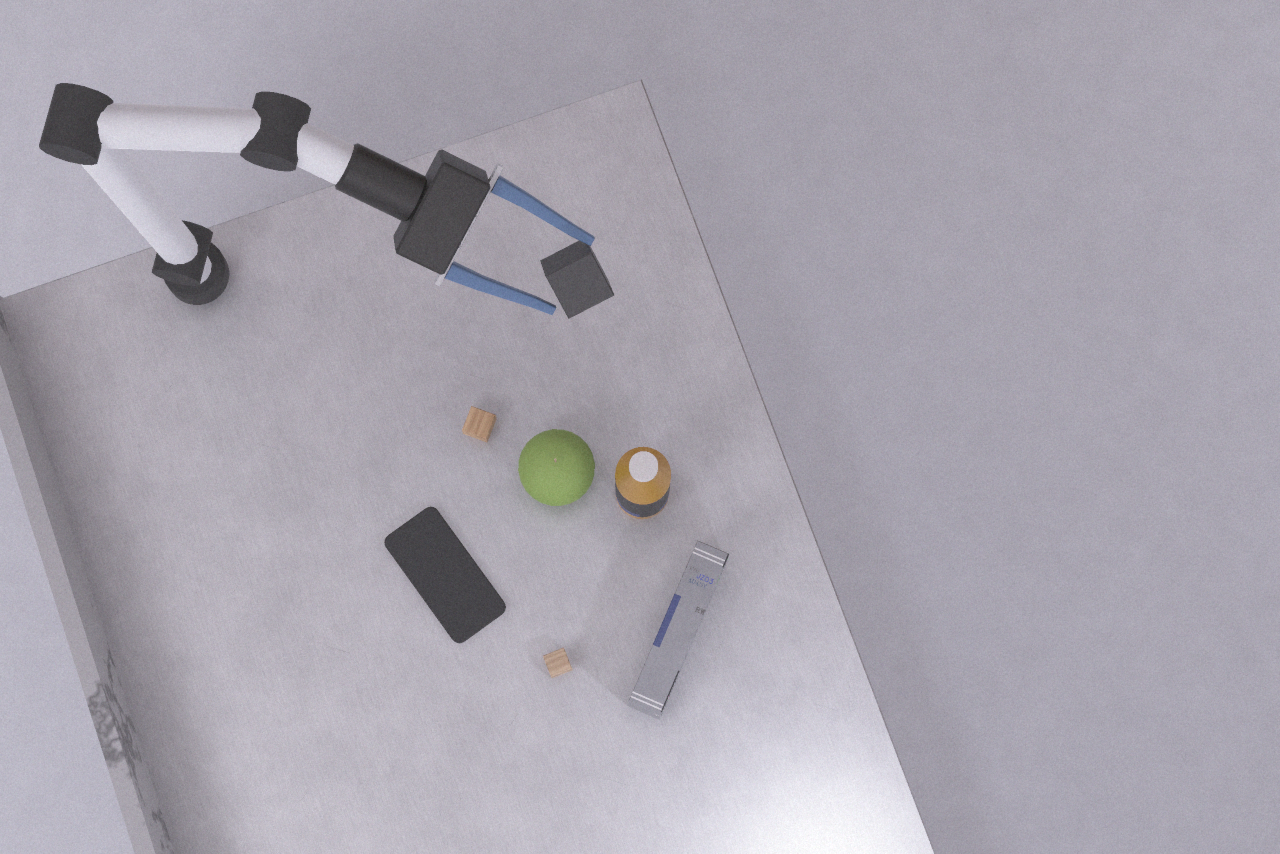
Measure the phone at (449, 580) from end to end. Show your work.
Physical size ≈ 14.3 cm
Opposite edges: (407, 522), (483, 627)
Size in the image = sqrt((483 - 407)^2 + (627 - 522)^2) = 130 px
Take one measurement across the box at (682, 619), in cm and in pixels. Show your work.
Physical size ≈ 19.0 cm
Opposite edges: (643, 712), (713, 547)
Size in the image = sqrt((713 - 643)^2 + (712 - 547)^2) = 179 px
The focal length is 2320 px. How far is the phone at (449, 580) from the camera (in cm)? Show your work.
Distance = focal length * physical size / size in the image = 2320 * 14.3 / 130 = 255.2 cm
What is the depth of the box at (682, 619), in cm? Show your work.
Distance = focal length * physical size / size in the image = 2320 * 19.0 / 179 = 246.3 cm
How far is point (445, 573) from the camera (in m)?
2.53
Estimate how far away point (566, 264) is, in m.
2.21
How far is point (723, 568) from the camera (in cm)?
248.3
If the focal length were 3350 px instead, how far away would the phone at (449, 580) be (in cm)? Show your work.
Distance = focal length * physical size / size in the image = 3350 * 14.3 / 130 = 368.5 cm
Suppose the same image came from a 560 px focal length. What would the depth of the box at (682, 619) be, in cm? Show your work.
Distance = focal length * physical size / size in the image = 560 * 19.0 / 179 = 59.4 cm
